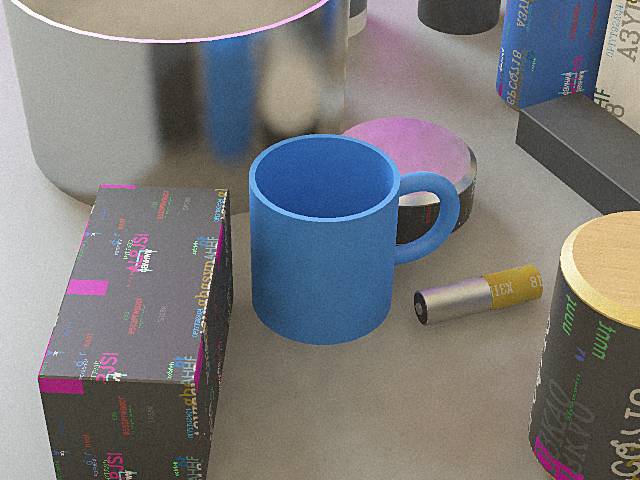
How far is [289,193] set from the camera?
601 millimetres

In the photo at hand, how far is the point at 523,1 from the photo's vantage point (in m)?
0.705

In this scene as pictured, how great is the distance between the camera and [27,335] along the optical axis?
1.905 feet

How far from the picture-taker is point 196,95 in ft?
1.981

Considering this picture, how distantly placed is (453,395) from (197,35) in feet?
1.168

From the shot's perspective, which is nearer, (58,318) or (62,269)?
(58,318)

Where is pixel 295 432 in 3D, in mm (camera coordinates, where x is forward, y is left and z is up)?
(533, 11, -88)

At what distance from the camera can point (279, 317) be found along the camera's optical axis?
0.577 metres

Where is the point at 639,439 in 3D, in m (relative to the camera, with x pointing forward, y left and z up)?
(0.472, -0.130, -0.081)

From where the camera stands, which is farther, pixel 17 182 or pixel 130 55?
pixel 17 182

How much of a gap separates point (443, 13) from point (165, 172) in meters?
0.285

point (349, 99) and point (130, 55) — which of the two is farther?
point (349, 99)

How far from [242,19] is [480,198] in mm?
219

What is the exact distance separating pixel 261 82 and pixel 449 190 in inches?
4.58

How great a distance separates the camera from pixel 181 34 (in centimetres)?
79.5

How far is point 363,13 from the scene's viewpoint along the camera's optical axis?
0.828 meters

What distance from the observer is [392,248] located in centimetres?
57.0
